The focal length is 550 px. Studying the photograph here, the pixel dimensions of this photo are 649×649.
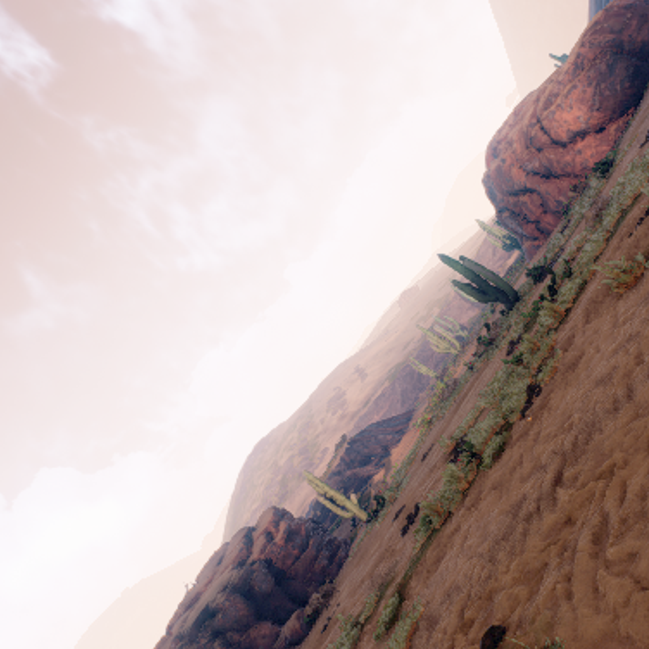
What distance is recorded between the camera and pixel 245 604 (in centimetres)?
1920

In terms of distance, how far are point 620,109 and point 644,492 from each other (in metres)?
22.3

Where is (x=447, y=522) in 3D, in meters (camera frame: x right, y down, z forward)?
(1.71, 2.70, 7.42)

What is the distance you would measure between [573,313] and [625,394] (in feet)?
13.8

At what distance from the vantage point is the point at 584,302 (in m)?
7.81

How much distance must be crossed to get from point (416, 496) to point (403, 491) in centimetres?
379

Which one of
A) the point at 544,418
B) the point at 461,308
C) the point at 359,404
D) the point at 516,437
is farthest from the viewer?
the point at 359,404

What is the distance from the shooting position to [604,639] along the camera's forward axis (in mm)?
2441

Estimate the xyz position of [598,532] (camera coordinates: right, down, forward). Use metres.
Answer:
(1.61, 1.21, 3.12)

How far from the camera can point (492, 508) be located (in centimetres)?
559

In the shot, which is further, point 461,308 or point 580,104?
point 461,308

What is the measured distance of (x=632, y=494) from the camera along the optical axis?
2949mm

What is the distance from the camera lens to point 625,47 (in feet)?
66.2

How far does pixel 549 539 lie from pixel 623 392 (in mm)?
1249

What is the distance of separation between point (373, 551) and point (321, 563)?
27.2 ft

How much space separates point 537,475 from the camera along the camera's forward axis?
486 centimetres

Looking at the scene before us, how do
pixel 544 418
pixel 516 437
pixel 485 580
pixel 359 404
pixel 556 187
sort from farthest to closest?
pixel 359 404 > pixel 556 187 > pixel 516 437 > pixel 544 418 > pixel 485 580

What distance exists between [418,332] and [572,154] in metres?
53.5

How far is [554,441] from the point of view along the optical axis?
490 centimetres

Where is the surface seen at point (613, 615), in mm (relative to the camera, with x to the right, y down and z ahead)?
(1341, 1342, 2462)

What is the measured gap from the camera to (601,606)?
262 centimetres

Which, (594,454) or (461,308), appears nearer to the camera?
(594,454)

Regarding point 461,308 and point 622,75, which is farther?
point 461,308
